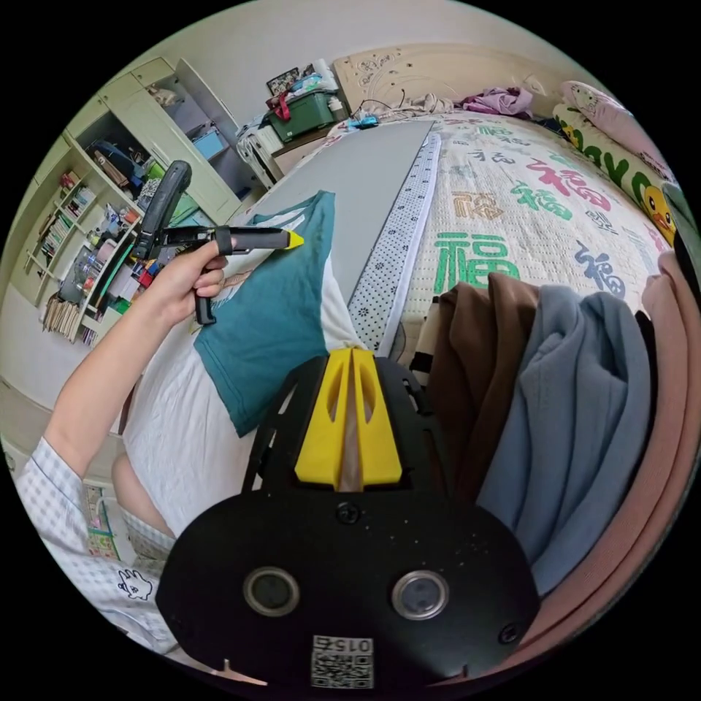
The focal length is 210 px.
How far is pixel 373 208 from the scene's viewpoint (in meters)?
0.339

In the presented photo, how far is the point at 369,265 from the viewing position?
0.284 meters

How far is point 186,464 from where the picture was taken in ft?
0.841

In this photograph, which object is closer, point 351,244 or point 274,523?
point 274,523

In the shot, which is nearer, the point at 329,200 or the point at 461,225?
the point at 461,225

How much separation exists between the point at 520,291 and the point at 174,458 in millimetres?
529

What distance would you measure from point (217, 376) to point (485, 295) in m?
0.372

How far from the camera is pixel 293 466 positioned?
6.1 cm

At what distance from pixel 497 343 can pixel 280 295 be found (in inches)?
11.84

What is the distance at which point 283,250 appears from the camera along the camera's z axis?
367 mm

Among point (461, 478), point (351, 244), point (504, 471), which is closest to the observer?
point (504, 471)

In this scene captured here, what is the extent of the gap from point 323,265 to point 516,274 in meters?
0.267

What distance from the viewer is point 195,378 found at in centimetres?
32.6

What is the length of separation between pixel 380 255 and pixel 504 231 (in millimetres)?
207

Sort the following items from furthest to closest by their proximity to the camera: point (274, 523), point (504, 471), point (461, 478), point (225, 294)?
point (225, 294) → point (461, 478) → point (504, 471) → point (274, 523)

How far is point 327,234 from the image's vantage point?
323mm

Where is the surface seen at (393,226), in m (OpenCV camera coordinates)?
(0.077, -0.217, 0.304)

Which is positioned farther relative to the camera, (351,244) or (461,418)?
(351,244)

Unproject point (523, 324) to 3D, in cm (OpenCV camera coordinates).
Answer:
(11.4, -2.0, 10.4)

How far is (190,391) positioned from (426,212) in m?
0.539

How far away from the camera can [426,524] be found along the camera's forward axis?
41 mm

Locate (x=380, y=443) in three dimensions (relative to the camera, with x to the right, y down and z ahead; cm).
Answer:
(1.1, 3.1, 6.8)

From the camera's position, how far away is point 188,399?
312mm
